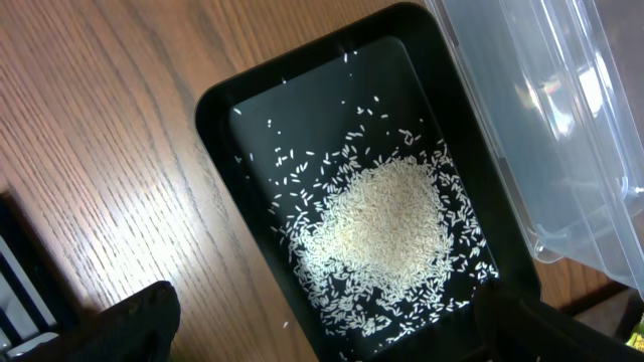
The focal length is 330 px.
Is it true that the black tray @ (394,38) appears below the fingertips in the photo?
No.

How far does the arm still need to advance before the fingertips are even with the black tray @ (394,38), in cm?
Looks like 21.8 centimetres.

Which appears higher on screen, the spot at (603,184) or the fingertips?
In the frame, the spot at (603,184) appears higher than the fingertips.

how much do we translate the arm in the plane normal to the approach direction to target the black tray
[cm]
5.7 centimetres to the right and 6.0 centimetres up to line up with the black tray.

